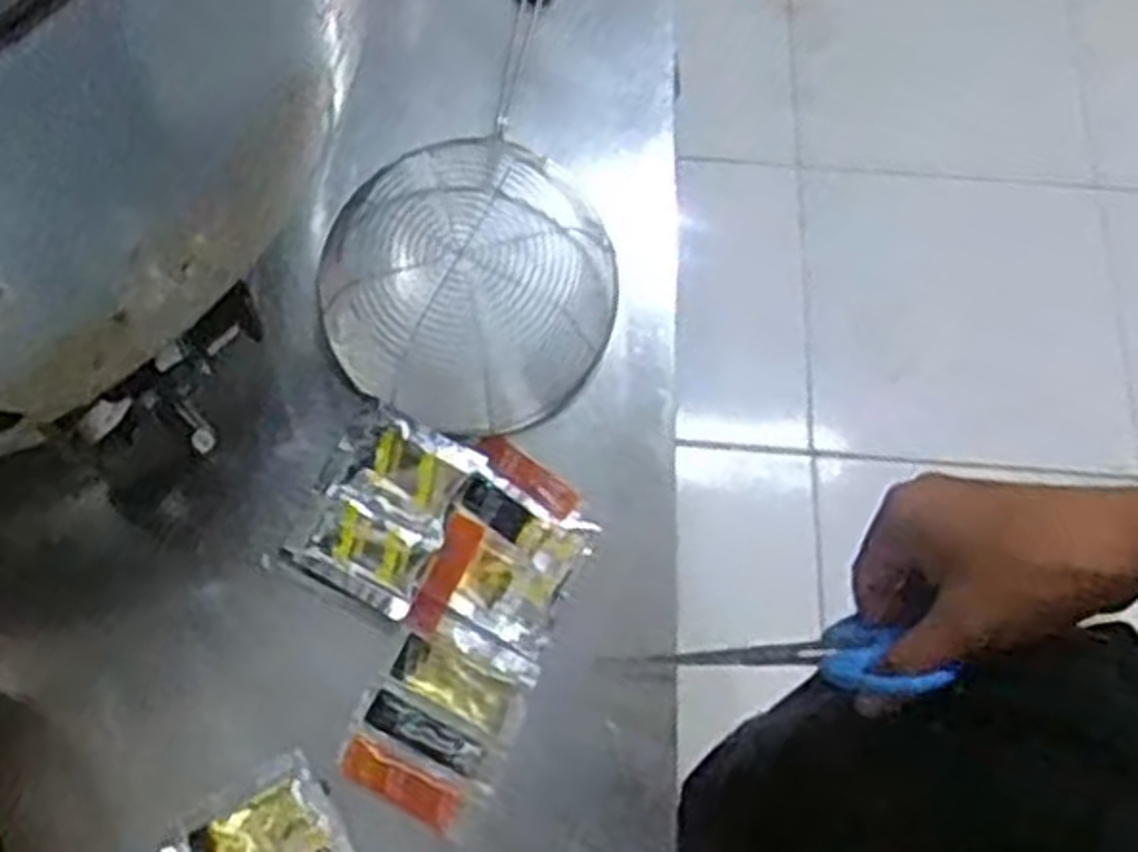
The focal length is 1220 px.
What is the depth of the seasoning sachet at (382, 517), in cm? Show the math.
Endpoints: (421, 431), (339, 593)
True size: about 8.8 cm
Size in the image = sqrt((421 - 339)^2 + (593 - 431)^2) = 182 px
Depth = focal length * true size / size in the image = 1220 * 8.8 / 182 = 59.0 cm
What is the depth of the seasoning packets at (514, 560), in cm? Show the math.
Endpoints: (506, 441), (418, 634)
True size: about 10.2 cm
Size in the image = sqrt((506 - 418)^2 + (634 - 441)^2) = 212 px
Depth = focal length * true size / size in the image = 1220 * 10.2 / 212 = 58.7 cm
